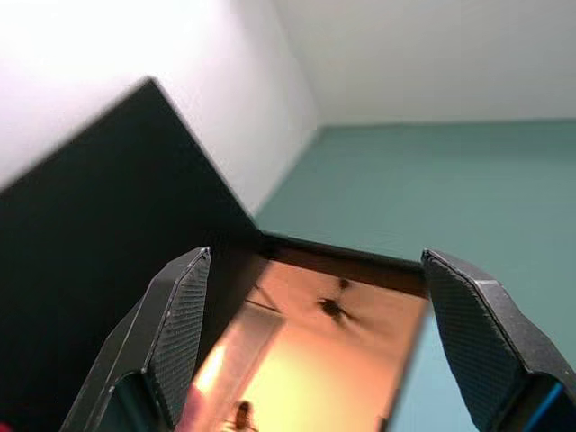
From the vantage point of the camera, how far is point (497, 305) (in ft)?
0.254

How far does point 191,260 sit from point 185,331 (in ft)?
0.067

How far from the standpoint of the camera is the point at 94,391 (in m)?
0.062

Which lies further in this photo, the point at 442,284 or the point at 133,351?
the point at 442,284

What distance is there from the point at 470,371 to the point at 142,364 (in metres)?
0.071

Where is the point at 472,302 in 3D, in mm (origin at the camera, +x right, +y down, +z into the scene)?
(41, 21, 81)

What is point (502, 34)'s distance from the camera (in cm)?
82.2

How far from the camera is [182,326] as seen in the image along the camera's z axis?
82mm

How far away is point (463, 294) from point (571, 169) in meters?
0.940

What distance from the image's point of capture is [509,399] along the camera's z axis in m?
0.070

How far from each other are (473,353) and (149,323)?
2.77 inches

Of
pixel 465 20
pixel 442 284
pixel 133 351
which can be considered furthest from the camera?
pixel 465 20

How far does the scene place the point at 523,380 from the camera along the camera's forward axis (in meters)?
0.066

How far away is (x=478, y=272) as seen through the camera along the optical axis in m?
0.091

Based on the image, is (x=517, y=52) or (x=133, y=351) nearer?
(x=133, y=351)

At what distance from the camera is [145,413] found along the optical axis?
69mm

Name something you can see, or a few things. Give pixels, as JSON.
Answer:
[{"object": "dark panel", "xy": [100, 234]}]

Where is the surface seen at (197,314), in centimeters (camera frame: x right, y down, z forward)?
(-2.4, 2.7, 9.5)
